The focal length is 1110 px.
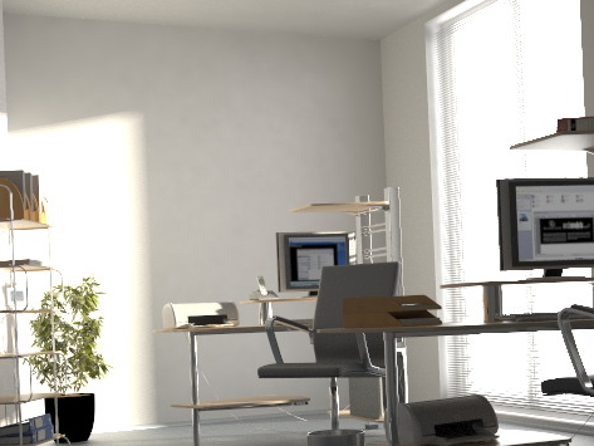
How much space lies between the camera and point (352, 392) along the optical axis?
276 inches

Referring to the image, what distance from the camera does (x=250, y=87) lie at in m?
8.77

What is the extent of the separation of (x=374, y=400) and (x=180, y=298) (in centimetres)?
226

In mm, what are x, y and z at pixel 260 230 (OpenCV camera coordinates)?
(-277, 61, 8690)

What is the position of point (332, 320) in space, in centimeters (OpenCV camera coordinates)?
(19, 52, 590)

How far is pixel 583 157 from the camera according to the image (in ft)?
22.3

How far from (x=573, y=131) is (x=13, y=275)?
3.30 meters

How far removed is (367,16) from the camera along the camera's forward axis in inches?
333

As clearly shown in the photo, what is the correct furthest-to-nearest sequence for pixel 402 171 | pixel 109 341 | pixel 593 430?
pixel 402 171
pixel 109 341
pixel 593 430

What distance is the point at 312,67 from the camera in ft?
29.4

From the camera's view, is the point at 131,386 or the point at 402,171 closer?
the point at 131,386

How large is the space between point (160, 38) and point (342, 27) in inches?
54.5

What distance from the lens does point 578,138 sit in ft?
14.7

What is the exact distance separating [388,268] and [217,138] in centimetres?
313

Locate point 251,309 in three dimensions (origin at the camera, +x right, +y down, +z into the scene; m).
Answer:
(-0.34, 0.67, 8.61)

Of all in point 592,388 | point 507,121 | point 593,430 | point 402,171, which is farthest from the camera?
point 402,171

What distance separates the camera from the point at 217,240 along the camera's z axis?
8.56 metres

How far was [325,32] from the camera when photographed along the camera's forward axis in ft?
29.2

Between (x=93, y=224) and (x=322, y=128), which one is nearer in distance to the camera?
(x=93, y=224)

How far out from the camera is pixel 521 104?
7307mm

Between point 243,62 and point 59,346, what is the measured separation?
2.66 m

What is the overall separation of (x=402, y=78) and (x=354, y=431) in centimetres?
520

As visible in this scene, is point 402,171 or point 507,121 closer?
point 507,121
